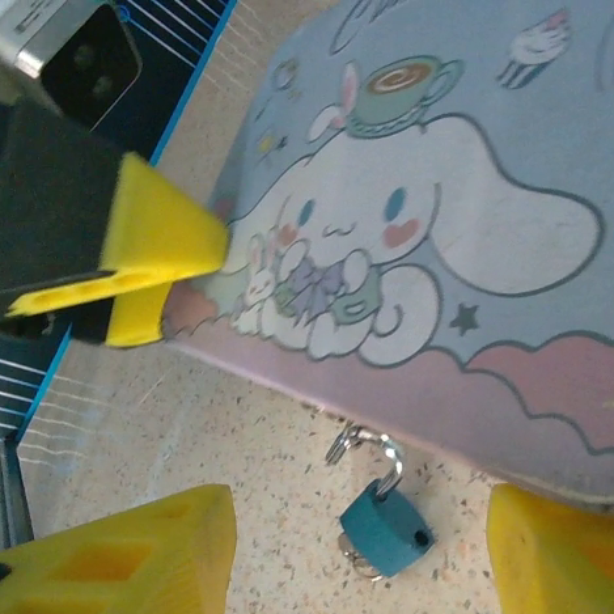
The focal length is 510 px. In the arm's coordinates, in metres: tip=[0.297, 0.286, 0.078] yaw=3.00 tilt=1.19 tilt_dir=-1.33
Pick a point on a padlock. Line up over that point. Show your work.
Padlock: at (386, 536)
Where the gripper would land: (360, 509)
Error right in the image ≈ -0.037 m (measured in the arm's xy plane; from this camera angle, the point appears right of the landing spot)
Error up in the image ≈ 0.007 m (measured in the arm's xy plane; from this camera angle, the point appears below the landing spot)
Image right, in the arm's axes = (cos(yaw), sin(yaw)) = (cos(3.00), sin(3.00)) = (-0.990, 0.141)
Image up, in the arm's axes = (-sin(yaw), cos(yaw)) = (-0.141, -0.990)
Move = error right × image right + error up × image up = -0.037 × (-0.990, 0.141) + 0.007 × (-0.141, -0.990) = (0.036, -0.012) m
New position = tip + move = (0.297, 0.286) + (0.036, -0.012) = (0.333, 0.274) m
Distance to move = √(0.036² + (-0.012)²) = 0.038 m
Lined up before the move (within 0.02 m)? 0.038 ≥ 0.02, so no
